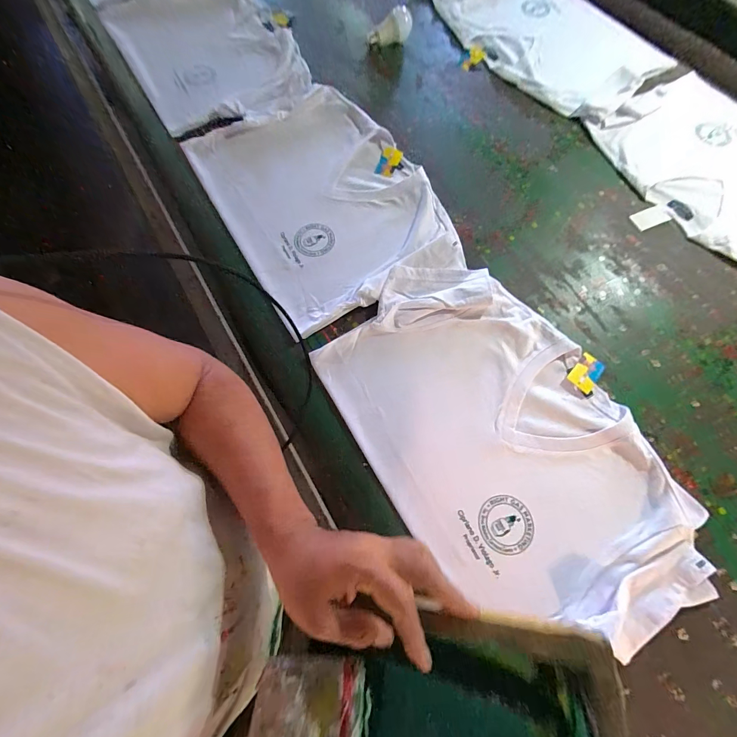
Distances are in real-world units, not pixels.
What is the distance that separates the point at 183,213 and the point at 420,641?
0.78 m

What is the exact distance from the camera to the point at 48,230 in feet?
2.31

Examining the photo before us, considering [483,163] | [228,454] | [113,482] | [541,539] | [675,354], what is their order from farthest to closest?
[483,163] → [675,354] → [541,539] → [228,454] → [113,482]

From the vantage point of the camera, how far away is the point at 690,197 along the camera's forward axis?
0.65 metres

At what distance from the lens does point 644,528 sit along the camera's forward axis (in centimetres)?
45.4

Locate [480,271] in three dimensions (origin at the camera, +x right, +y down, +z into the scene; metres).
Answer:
(0.194, -0.167, 0.589)

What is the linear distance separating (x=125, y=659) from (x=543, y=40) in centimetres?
133.4

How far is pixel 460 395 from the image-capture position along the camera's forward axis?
52.3 cm

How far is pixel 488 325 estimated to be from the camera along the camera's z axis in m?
0.55

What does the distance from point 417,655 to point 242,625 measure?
0.18m

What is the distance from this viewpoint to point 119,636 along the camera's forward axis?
22.8 centimetres

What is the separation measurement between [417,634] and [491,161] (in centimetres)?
78.9

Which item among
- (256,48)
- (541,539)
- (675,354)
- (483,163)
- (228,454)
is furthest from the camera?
(256,48)

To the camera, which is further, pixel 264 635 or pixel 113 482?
pixel 264 635

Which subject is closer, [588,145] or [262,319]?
[262,319]

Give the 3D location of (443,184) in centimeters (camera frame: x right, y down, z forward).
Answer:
(15.5, -37.8, 70.1)

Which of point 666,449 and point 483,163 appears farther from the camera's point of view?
point 483,163

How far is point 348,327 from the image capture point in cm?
57.2

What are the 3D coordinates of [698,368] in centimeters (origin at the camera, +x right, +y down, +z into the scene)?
(52.4, 0.0, 54.2)

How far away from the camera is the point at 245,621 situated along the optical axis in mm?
334

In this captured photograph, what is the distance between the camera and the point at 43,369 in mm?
219

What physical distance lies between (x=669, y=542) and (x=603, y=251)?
47.1 centimetres

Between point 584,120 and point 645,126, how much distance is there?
126mm
